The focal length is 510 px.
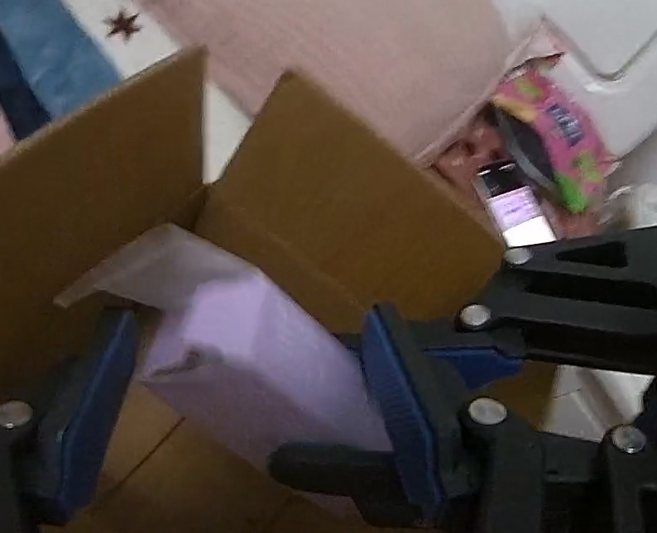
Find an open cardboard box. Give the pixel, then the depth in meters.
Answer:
(55, 220), 0.141 meters

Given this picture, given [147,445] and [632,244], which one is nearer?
[632,244]

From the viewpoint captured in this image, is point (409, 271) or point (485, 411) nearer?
point (485, 411)

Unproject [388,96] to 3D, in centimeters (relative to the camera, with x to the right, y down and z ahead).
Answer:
(4.5, -11.9, 34.5)

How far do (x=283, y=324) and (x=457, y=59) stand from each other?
0.356 metres

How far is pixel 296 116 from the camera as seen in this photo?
0.182 meters

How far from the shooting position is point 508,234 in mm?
443

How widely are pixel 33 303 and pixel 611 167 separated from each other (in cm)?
65.6

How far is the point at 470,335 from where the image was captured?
0.421ft

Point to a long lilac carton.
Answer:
(253,352)

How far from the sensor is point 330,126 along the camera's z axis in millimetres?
180

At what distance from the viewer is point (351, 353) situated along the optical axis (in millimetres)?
130

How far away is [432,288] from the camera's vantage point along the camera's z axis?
8.15 inches

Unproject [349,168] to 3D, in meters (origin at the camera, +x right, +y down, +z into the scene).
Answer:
(0.008, -0.036, 0.188)

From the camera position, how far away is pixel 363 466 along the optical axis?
102 mm

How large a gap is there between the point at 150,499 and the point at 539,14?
63.3 centimetres

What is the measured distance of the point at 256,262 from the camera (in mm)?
233

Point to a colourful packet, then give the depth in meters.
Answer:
[559, 137], 0.489 meters

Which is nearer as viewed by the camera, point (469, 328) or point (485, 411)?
point (485, 411)

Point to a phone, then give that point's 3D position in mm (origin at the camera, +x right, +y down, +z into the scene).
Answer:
(518, 207), at (183, -50, 463)

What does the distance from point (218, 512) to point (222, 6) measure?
34.9 centimetres
